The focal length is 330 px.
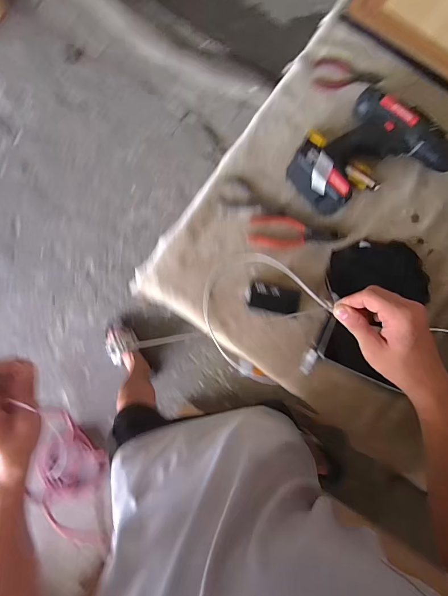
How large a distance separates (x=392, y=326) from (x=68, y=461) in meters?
1.31

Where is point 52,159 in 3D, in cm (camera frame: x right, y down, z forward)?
(-71.6, -58.0, 136.4)

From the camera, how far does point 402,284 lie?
1.733 ft

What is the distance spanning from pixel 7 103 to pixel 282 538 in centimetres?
180.1

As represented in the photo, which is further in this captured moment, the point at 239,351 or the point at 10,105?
the point at 10,105

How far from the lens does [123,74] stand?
141.5 centimetres

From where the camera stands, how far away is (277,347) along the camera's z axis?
1.743 ft

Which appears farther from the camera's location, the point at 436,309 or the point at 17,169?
the point at 17,169

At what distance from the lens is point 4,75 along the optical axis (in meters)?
1.40

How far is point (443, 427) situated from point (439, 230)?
37.1cm

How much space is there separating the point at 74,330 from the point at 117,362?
25.6cm

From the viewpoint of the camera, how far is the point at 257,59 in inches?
53.93

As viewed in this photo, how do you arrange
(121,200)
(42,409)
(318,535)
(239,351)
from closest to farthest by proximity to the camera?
(318,535) < (239,351) < (42,409) < (121,200)

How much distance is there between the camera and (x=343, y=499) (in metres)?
1.23

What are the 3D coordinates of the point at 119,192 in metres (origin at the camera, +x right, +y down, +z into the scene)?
(-0.438, -0.443, 1.366)

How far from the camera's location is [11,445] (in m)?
0.28

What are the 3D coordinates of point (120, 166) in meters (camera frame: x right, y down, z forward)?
(-0.437, -0.559, 1.382)

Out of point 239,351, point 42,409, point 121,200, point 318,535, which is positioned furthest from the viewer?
point 121,200

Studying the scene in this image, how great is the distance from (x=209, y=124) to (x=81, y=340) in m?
1.04

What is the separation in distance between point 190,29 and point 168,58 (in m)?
0.16

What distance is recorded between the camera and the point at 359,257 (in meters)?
0.54

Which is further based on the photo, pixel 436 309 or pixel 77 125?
pixel 77 125

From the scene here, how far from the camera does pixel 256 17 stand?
1364 mm
